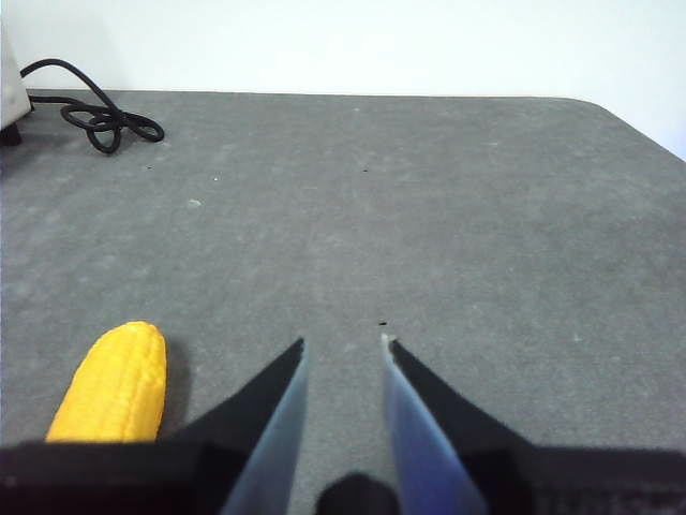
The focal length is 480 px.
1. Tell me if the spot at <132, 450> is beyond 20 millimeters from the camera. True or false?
True.
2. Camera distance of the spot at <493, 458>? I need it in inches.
Roughly 2.5 inches.
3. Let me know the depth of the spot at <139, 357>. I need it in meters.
I'd say 0.238 meters.
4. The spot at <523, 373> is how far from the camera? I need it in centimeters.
The camera is 28.6 centimeters from the spot at <523, 373>.
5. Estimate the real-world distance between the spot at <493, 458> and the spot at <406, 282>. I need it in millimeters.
293 millimeters or so.
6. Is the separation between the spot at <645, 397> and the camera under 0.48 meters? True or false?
True.
